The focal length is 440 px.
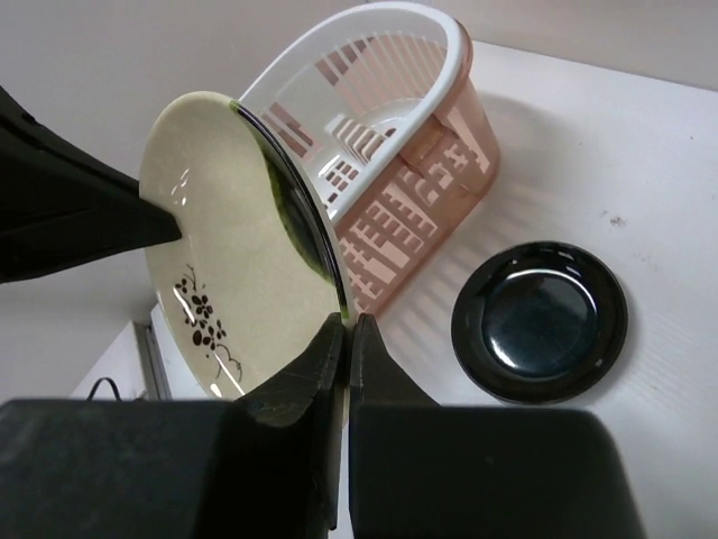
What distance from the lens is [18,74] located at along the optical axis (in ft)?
1.939

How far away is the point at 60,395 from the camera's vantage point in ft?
2.830

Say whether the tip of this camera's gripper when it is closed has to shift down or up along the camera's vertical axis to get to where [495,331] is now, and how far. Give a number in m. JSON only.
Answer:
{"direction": "down", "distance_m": 0.041}

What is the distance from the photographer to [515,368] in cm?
38.1

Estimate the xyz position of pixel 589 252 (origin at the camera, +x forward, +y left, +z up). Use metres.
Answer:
(0.396, -0.199, 0.013)

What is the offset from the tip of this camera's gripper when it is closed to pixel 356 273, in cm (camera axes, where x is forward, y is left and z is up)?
(28.3, 0.6, 1.2)

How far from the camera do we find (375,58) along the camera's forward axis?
1.801 feet

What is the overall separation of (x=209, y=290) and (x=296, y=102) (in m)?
0.456

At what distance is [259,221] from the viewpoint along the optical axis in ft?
0.597

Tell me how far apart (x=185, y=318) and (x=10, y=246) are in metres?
0.084

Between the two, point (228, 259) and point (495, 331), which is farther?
point (495, 331)

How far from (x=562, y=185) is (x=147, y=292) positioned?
0.752m

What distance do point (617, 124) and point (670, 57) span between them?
0.219 ft

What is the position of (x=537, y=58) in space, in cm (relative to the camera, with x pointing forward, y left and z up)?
(53.0, -20.6, 25.2)

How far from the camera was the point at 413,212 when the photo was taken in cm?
42.8

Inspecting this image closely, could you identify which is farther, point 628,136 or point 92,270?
point 92,270

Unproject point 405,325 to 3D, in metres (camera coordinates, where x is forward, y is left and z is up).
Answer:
(0.478, -0.040, -0.064)

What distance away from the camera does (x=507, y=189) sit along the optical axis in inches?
18.77

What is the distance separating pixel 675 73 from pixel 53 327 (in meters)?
0.982

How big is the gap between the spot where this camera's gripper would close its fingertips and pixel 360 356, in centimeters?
4.8

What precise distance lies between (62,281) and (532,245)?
768 millimetres

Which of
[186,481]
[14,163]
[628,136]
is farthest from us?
[628,136]

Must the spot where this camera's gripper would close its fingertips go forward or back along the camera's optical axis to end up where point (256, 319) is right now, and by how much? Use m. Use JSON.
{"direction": "forward", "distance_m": 0.053}

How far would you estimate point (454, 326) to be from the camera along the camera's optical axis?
0.423 metres

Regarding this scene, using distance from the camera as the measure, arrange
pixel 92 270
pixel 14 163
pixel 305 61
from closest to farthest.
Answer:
pixel 14 163
pixel 305 61
pixel 92 270

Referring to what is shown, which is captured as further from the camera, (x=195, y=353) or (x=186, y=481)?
(x=195, y=353)

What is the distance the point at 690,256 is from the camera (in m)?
0.346
